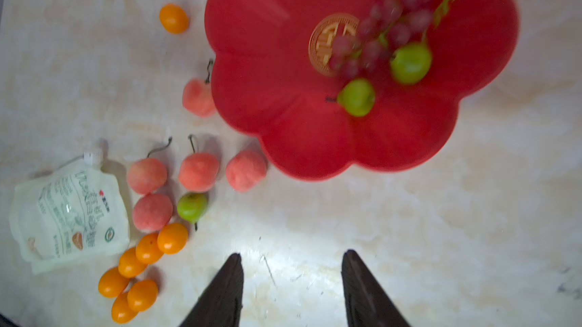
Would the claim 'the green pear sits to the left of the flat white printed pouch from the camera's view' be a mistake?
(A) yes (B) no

(A) yes

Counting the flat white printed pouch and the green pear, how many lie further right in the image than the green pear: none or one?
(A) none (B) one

(A) none

